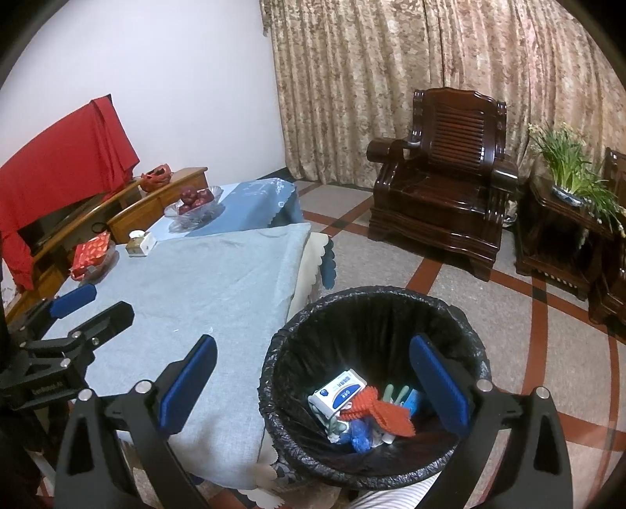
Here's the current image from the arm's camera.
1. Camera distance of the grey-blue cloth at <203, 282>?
55.8 cm.
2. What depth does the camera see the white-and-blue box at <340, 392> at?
42.0 cm.
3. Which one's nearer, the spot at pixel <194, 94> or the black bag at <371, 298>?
The black bag at <371, 298>.
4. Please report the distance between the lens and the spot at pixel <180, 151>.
166.7 cm.
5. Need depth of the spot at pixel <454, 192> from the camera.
116.7 cm.
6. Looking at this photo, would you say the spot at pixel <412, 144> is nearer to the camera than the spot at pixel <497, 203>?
No.
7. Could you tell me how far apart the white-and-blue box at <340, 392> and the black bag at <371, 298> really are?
19.4 cm.
